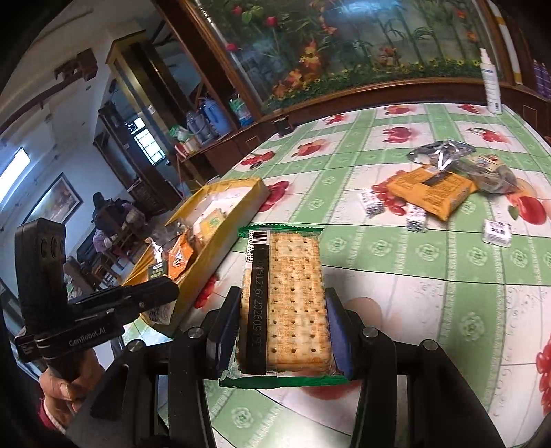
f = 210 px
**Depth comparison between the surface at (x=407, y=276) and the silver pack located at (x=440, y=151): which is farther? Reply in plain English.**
Of the pair the surface at (x=407, y=276) and the silver pack located at (x=440, y=151), the one farther out is the silver pack located at (x=440, y=151).

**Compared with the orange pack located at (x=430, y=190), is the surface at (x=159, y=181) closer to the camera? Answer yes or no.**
no

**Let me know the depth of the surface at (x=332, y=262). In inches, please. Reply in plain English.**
The camera sees the surface at (x=332, y=262) at a depth of 8.2 inches.

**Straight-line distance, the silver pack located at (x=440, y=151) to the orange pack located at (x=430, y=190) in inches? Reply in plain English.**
The real-world distance between the silver pack located at (x=440, y=151) and the orange pack located at (x=430, y=190) is approximately 3.3 inches.

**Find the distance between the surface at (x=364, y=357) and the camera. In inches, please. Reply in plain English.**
The camera is separated from the surface at (x=364, y=357) by 2.6 inches.

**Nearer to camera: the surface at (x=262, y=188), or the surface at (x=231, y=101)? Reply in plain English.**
From the camera's viewpoint, the closer of the surface at (x=262, y=188) and the surface at (x=231, y=101) is the surface at (x=262, y=188).

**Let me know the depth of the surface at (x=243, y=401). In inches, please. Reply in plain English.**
The depth at the surface at (x=243, y=401) is 5.5 inches.

